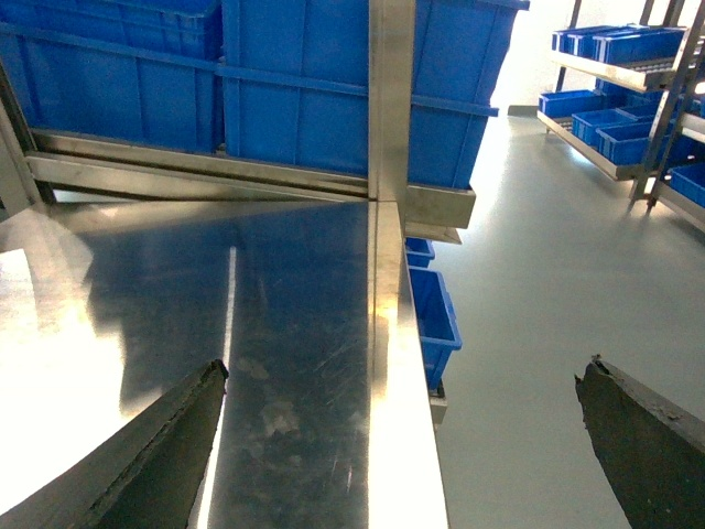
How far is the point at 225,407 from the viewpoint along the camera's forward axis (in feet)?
1.207

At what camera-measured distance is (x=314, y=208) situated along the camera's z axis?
72.4cm

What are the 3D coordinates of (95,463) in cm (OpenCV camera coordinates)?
(-4.3, 3.1, 7.2)

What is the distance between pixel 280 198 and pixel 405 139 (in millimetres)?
237

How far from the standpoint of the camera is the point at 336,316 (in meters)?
0.478

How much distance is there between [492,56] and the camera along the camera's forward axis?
70.6 centimetres

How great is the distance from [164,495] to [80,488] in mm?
17

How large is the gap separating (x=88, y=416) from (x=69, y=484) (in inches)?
13.45

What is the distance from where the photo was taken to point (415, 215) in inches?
32.67

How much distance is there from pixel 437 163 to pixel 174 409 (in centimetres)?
78.2

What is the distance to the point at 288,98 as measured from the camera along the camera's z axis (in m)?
0.752

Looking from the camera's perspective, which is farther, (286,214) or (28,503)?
(286,214)

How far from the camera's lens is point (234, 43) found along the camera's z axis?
28.06 inches

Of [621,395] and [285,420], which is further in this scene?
[285,420]

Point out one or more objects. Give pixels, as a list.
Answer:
- grey floor (529,331)

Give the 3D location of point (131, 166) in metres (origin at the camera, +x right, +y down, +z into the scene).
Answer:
(-0.391, -0.187, 0.761)

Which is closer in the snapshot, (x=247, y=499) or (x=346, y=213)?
(x=247, y=499)

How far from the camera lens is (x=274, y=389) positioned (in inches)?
15.19
